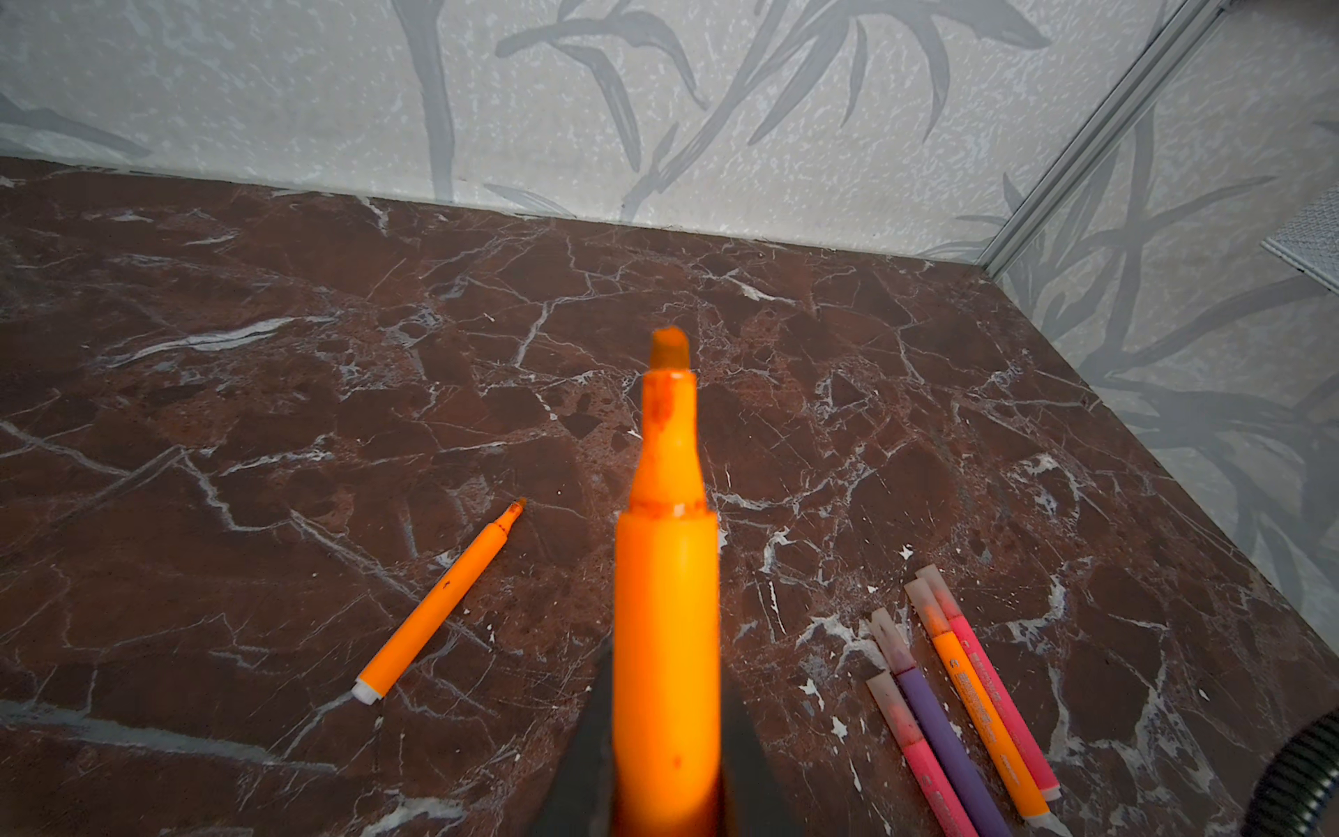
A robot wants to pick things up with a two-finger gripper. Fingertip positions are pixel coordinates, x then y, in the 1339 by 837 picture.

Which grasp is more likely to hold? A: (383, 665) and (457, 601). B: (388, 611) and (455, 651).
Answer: B

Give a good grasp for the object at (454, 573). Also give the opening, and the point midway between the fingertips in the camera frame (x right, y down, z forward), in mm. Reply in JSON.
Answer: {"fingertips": [[431, 571], [482, 608]], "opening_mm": 36, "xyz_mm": [-120, 92, 268]}

